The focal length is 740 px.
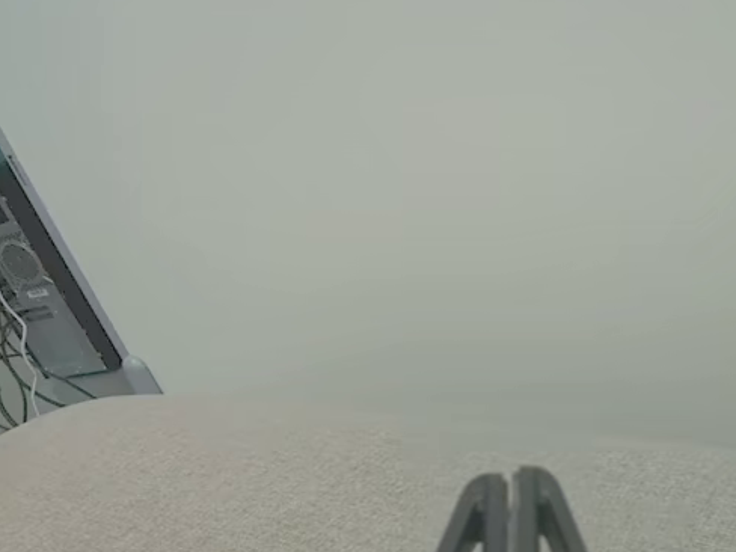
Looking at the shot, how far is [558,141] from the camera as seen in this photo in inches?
21.51

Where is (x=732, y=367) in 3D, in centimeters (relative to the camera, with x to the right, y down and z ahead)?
(27.3, 6.4, 52.8)

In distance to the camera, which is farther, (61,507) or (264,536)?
(61,507)

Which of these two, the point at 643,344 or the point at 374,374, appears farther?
the point at 374,374

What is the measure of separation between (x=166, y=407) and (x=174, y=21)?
36.6 cm

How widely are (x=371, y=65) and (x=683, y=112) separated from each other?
24.5 centimetres

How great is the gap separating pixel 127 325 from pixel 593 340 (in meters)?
0.635

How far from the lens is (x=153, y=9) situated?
73.3cm

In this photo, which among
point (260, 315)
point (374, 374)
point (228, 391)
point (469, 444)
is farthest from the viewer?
point (228, 391)

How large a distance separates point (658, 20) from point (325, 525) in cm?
36.7

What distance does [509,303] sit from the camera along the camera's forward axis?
0.633 meters

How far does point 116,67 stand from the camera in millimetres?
794

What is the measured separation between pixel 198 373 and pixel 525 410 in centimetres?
46.6

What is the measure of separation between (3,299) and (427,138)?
1.396m

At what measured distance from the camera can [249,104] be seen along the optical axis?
2.348 ft

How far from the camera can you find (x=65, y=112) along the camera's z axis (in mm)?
869

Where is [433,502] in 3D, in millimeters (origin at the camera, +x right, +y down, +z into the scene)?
(26, 93, 300)

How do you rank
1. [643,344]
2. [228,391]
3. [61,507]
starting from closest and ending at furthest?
1. [61,507]
2. [643,344]
3. [228,391]

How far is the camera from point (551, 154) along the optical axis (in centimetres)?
55.5

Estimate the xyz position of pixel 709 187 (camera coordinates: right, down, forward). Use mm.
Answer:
(227, -62, 491)

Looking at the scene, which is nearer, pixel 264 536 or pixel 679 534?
pixel 679 534

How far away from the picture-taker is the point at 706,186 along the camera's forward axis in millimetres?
491

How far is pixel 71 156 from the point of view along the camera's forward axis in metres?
0.898
